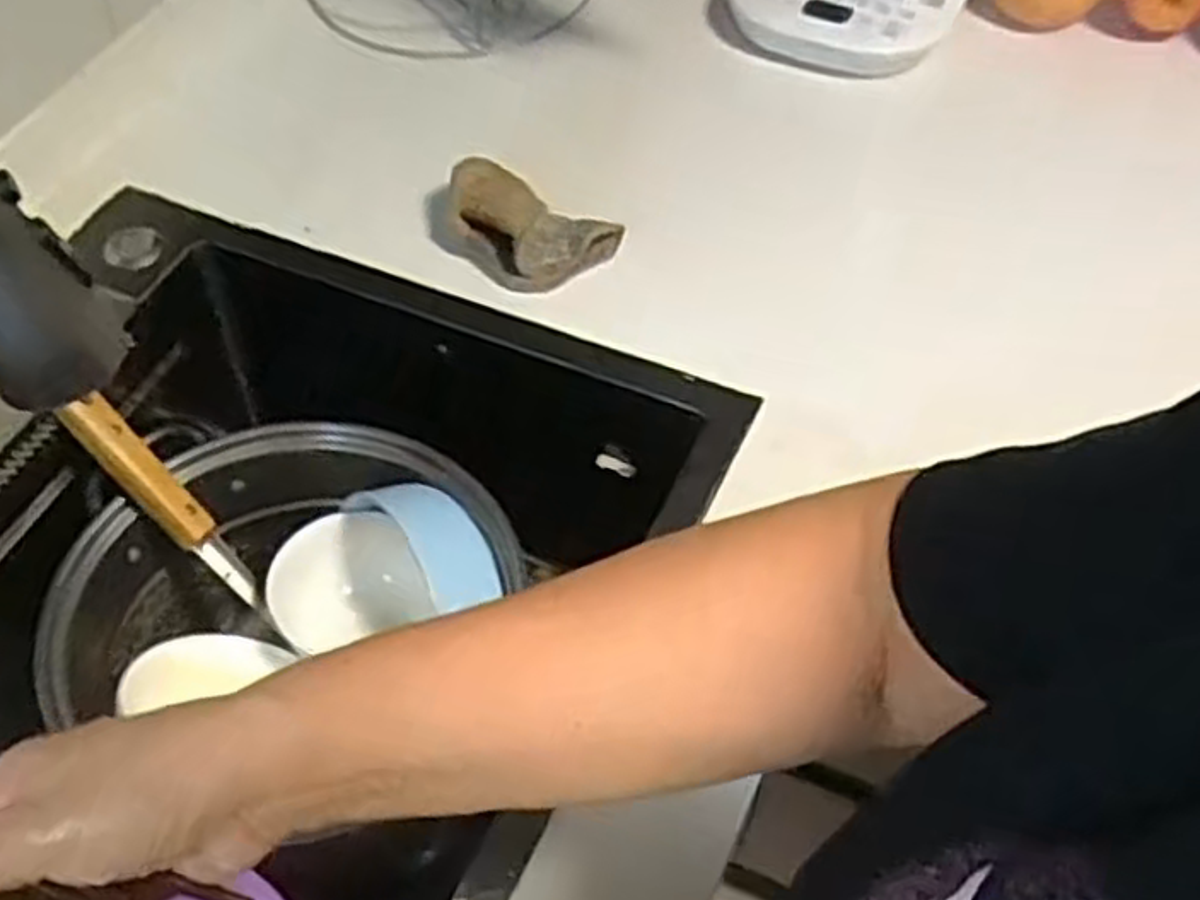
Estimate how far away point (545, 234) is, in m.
0.690
